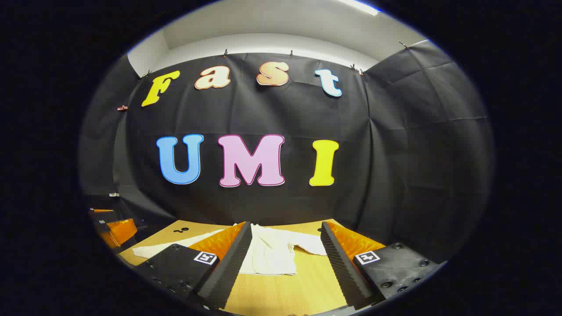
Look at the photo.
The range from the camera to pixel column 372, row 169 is 853 mm.
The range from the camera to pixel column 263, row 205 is 806 mm.
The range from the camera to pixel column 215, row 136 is 705 mm.
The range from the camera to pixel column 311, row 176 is 830 mm.
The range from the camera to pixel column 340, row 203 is 898 mm.
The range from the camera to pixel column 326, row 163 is 843 mm.
